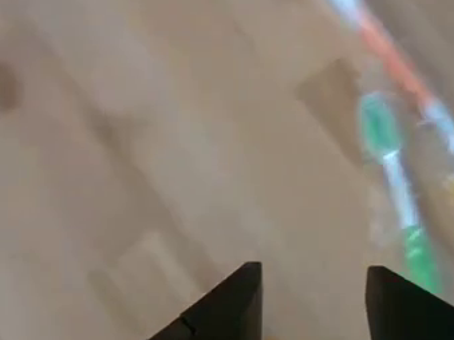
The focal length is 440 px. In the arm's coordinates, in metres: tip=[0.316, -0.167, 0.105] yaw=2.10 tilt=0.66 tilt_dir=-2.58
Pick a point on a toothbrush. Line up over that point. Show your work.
Toothbrush: pixel (378, 119)
Going straight down, the gripper lands at: (306, 321)
Error right in the picture ≈ 0.039 m
Error up in the picture ≈ 0.100 m
Picture right, in the arm's axes = (cos(yaw), sin(yaw)) = (cos(2.10), sin(2.10)) = (-0.505, 0.863)
Picture up, in the arm's axes = (-sin(yaw), cos(yaw)) = (-0.863, -0.505)
Move = error right × picture right + error up × picture up = 0.039 × (-0.505, 0.863) + 0.100 × (-0.863, -0.505) = (-0.106, -0.017) m
Goal = tip + move = (0.316, -0.167) + (-0.106, -0.017) = (0.210, -0.184) m
Distance to move = √((-0.106)² + (-0.017)²) = 0.107 m
Lined up before the move (within 0.02 m)? 0.107 ≥ 0.02, so no
